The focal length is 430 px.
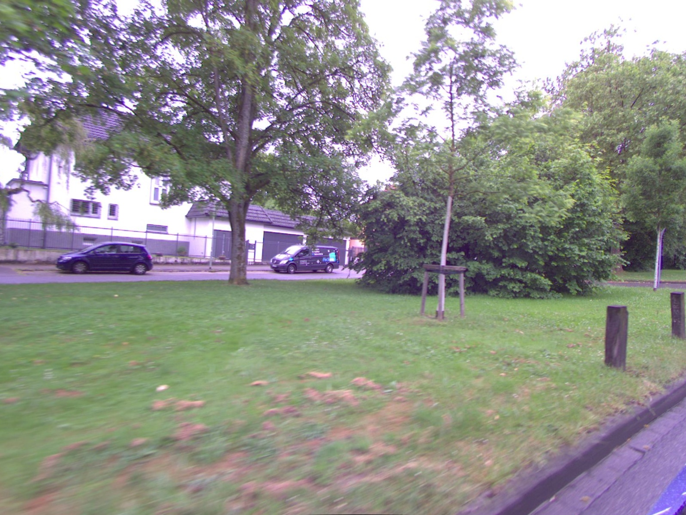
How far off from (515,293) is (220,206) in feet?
35.2

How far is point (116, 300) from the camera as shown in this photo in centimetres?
958

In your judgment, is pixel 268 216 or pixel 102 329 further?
pixel 268 216

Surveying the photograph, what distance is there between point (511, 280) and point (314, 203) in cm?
1039

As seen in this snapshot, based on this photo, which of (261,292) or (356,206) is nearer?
(261,292)

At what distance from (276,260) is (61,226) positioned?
14.5 m

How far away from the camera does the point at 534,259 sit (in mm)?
14399

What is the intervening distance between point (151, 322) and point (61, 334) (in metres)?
1.21

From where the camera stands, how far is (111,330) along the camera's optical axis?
244 inches

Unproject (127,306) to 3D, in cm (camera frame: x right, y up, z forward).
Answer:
(-430, -94, 868)

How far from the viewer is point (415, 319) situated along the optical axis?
7.89 m

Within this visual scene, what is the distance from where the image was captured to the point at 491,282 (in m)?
14.8

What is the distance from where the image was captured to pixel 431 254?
17134mm

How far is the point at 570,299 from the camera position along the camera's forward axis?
13330mm

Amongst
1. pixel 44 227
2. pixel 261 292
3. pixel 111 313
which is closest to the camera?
pixel 111 313

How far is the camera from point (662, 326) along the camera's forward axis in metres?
7.83

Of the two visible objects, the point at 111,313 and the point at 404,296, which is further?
the point at 404,296

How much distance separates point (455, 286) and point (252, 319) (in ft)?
28.8

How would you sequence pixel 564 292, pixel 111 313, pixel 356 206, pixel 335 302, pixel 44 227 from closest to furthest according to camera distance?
pixel 111 313 < pixel 335 302 < pixel 564 292 < pixel 356 206 < pixel 44 227

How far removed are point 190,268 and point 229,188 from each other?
1414 centimetres

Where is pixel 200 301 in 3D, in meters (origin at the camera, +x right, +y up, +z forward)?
(-3.23, -0.95, 9.85)

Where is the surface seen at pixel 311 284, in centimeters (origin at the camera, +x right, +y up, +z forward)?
(-132, -109, 1791)

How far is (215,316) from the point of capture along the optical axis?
25.2 ft
